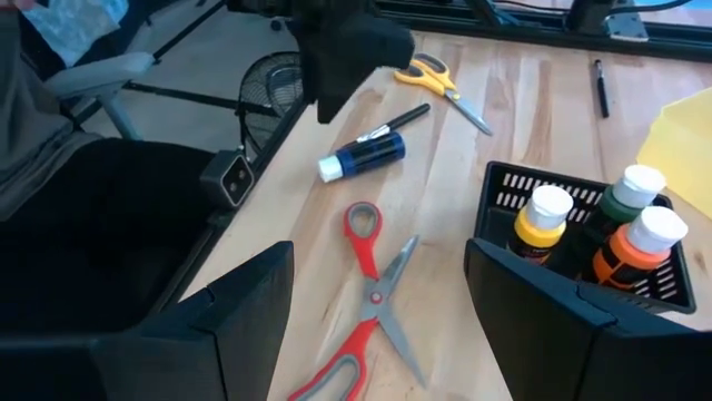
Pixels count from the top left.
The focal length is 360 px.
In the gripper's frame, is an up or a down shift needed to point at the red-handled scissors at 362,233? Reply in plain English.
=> In the end effector's frame, pointing straight at the red-handled scissors at 362,233 requires the gripper to move down.
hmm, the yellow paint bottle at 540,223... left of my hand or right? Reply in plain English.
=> To line up with the yellow paint bottle at 540,223, the gripper must shift right.
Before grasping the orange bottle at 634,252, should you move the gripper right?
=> yes
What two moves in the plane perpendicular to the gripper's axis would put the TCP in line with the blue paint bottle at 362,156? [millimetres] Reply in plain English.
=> To center the blue paint bottle at 362,156 on the tool axis, the gripper moves 2 mm left and 40 mm down.
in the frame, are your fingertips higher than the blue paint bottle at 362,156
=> No.
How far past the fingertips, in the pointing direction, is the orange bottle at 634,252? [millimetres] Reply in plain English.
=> Looking down the gripper's axis, the fingertips are behind the orange bottle at 634,252 by 129 mm.
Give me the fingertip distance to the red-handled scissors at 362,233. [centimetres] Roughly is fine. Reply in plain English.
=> The gap between the jaw tips and the red-handled scissors at 362,233 is about 26 cm.
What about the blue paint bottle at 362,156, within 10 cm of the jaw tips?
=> no
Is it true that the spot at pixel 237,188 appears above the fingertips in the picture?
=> Yes.
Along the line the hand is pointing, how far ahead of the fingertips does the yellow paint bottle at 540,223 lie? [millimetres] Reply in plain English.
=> Looking down the gripper's axis, the fingertips are behind the yellow paint bottle at 540,223 by 142 mm.
